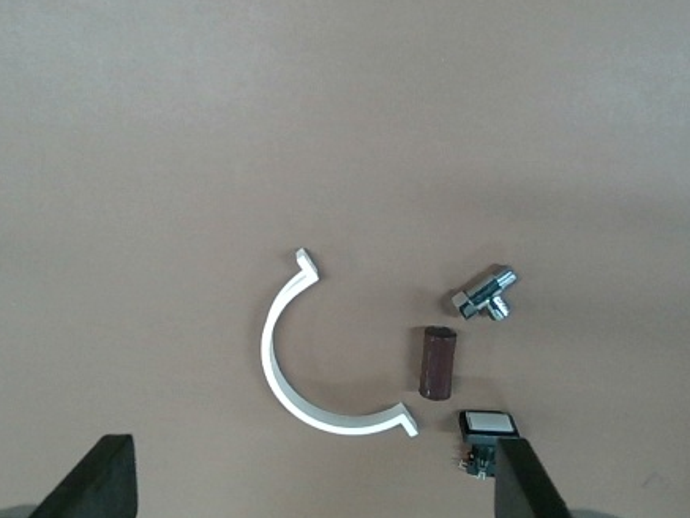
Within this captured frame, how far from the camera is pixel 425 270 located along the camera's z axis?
0.551 metres

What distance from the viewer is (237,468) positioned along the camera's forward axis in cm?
59.6

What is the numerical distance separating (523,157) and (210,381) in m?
0.348

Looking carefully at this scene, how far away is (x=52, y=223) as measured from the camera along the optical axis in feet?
1.766

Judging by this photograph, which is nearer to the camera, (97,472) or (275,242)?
(97,472)

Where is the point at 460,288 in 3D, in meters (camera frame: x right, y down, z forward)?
(0.104, 0.026, 0.554)

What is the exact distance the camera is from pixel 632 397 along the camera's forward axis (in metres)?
0.582

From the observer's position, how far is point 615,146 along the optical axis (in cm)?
52.6

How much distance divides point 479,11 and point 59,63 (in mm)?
352

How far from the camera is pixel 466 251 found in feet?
1.794

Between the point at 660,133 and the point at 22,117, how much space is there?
0.548m

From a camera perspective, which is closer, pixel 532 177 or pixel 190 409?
pixel 532 177

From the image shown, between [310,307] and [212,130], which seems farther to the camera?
[310,307]

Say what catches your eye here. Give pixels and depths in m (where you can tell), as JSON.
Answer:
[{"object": "short dark-brown block", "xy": [435, 364], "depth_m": 0.545}, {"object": "white plastic half-ring clip", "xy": [269, 349]}, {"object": "small silvery T-shaped metal fitting", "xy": [488, 296], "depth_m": 0.538}]

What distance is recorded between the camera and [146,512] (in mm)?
606

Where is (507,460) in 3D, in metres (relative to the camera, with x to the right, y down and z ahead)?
(0.038, 0.047, 0.143)

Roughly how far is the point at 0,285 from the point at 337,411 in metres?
0.326

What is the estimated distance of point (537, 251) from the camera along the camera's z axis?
54.7 centimetres
